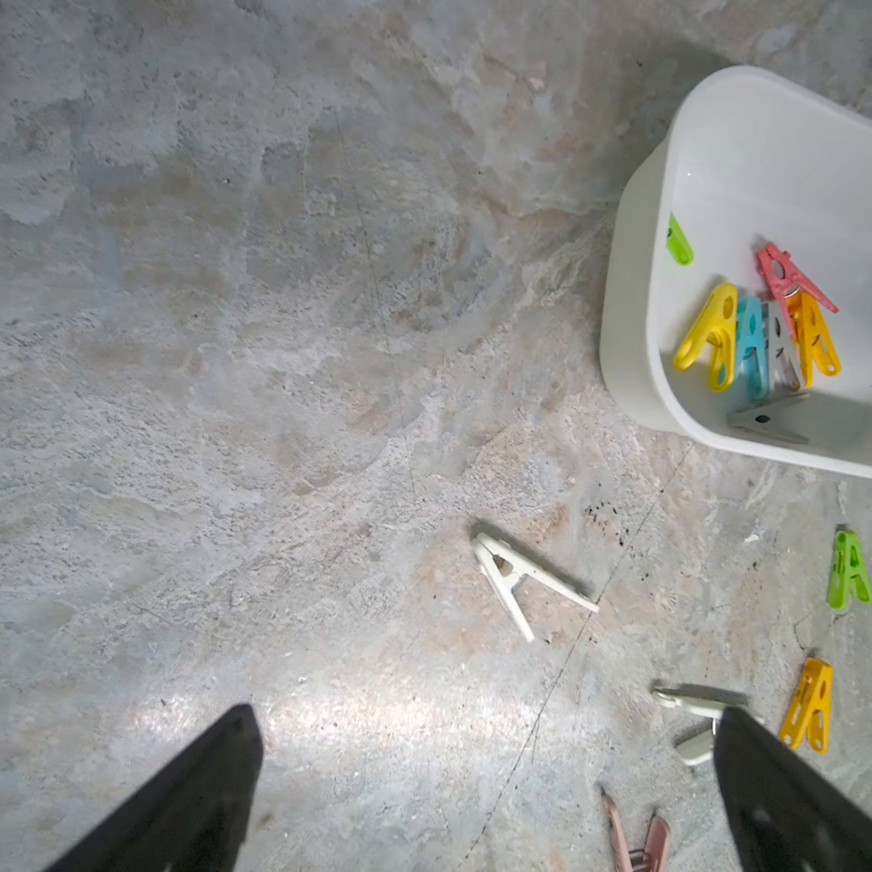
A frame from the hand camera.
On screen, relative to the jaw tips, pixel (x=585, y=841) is lower.
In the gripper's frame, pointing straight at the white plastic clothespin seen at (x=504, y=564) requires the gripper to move down.
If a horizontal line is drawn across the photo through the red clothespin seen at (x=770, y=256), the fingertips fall below it.
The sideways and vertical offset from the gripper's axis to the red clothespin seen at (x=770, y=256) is 17 cm right and 5 cm up.
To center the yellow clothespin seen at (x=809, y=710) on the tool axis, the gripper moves 21 cm right and 19 cm down.
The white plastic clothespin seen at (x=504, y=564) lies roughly 17 cm from the fingertips.
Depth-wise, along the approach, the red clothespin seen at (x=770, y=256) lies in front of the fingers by 25 cm.
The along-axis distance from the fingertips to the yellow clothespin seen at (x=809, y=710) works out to 14 cm.
